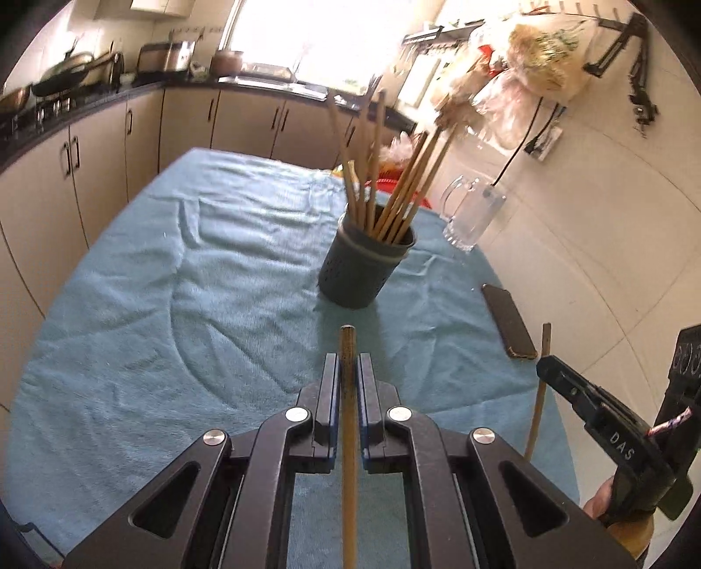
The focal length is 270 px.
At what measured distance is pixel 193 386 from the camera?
188mm

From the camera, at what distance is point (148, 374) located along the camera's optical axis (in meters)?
0.175

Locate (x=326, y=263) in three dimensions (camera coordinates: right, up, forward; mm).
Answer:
(-25, 32, 304)

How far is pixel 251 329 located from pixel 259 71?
2.009 metres

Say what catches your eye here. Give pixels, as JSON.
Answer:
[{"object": "wooden stick", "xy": [348, 420]}]

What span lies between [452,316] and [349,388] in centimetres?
30.6

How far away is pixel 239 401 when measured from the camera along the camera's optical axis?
19.8 cm

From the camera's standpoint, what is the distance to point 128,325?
19.1 centimetres

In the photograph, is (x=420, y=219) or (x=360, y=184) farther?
(x=420, y=219)

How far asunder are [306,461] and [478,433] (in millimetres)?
48

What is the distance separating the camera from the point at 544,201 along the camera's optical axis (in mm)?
526

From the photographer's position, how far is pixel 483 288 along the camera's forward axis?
46.6 centimetres

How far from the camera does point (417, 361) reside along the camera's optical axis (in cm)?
29.7

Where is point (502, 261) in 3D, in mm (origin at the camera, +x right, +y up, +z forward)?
(428, 82, 660)

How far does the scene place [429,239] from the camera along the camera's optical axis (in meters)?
0.527

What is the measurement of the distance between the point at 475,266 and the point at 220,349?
50.2 cm

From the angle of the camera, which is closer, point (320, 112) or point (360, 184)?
point (360, 184)

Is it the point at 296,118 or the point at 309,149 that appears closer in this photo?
the point at 296,118
